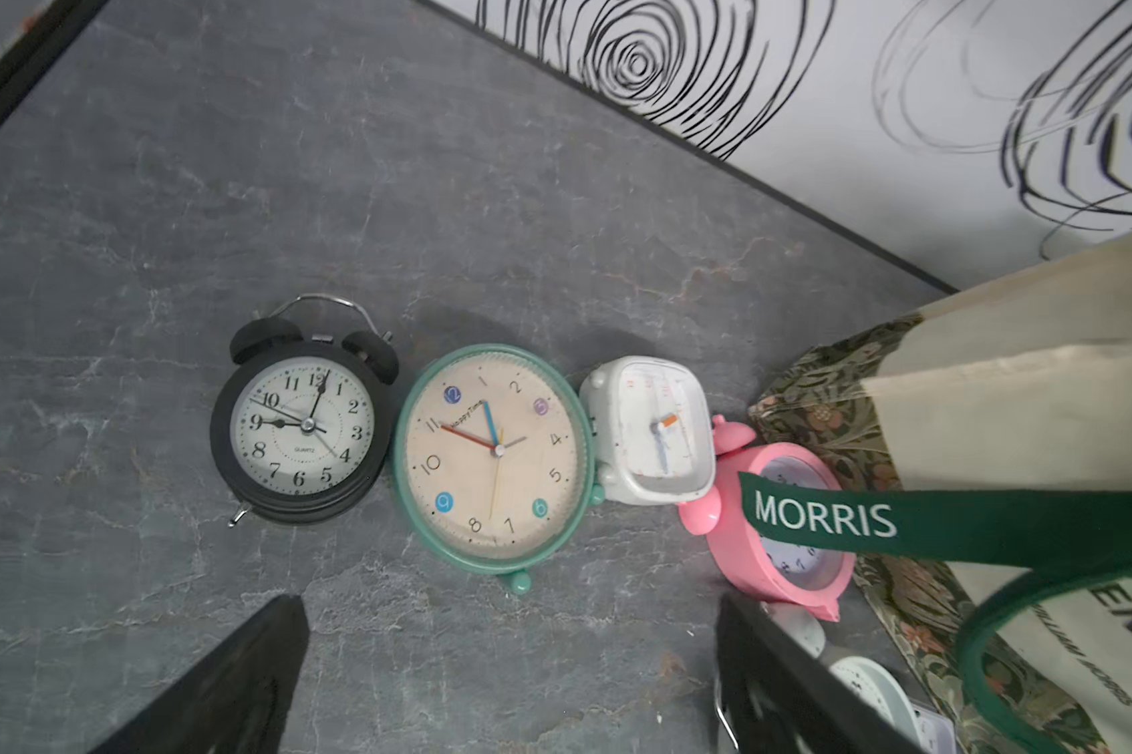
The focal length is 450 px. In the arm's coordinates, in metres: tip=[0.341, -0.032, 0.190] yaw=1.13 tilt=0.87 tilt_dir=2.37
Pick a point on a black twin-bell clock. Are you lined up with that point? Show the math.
Black twin-bell clock: at (304, 433)
Where the gripper would land if lowered straight down: (395, 558)
Offset right in the image ≈ -0.055 m
Offset up in the image ≈ 0.059 m
Image right, in the arm's axes = (cos(yaw), sin(yaw)) = (cos(1.13), sin(1.13)) = (0.427, 0.904)
Image up, in the arm's axes = (-sin(yaw), cos(yaw)) = (-0.904, 0.427)
Move = offset right × image right + offset up × image up = -0.055 × (0.427, 0.904) + 0.059 × (-0.904, 0.427) = (-0.077, -0.025) m
Target = tip + move = (0.341, -0.032) + (-0.077, -0.025) = (0.264, -0.057) m
Length of the move = √((-0.077)² + (-0.025)²) = 0.081 m
Lined up (within 0.02 m)? 0.081 ≥ 0.02, so no
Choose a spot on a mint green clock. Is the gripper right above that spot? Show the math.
Mint green clock: at (493, 455)
Where the gripper would land if lowered straight down: (395, 558)
Offset right in the image ≈ 0.049 m
Offset up in the image ≈ 0.054 m
Image right, in the arm's axes = (cos(yaw), sin(yaw)) = (cos(1.13), sin(1.13)) = (0.427, 0.904)
Image up, in the arm's axes = (-sin(yaw), cos(yaw)) = (-0.904, 0.427)
Move = offset right × image right + offset up × image up = 0.049 × (0.427, 0.904) + 0.054 × (-0.904, 0.427) = (-0.028, 0.067) m
Target = tip + move = (0.341, -0.032) + (-0.028, 0.067) = (0.313, 0.035) m
Length of the move = √((-0.028)² + 0.067²) = 0.073 m
Lined up (within 0.02 m)? 0.073 ≥ 0.02, so no
